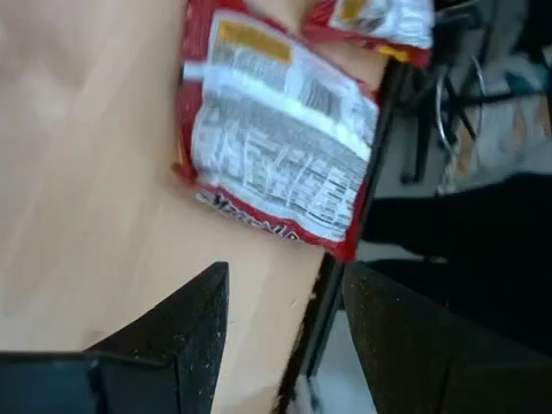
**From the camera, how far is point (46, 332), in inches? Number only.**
6.2

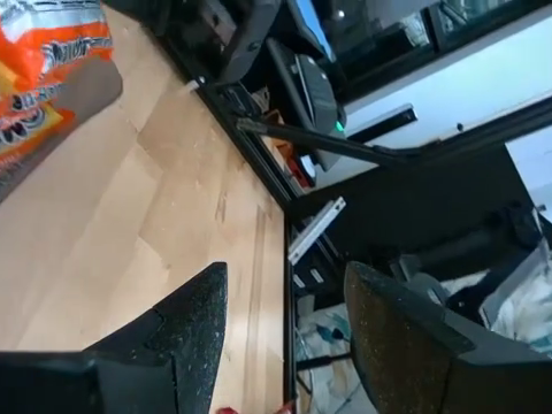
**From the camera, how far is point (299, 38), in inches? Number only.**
37.2

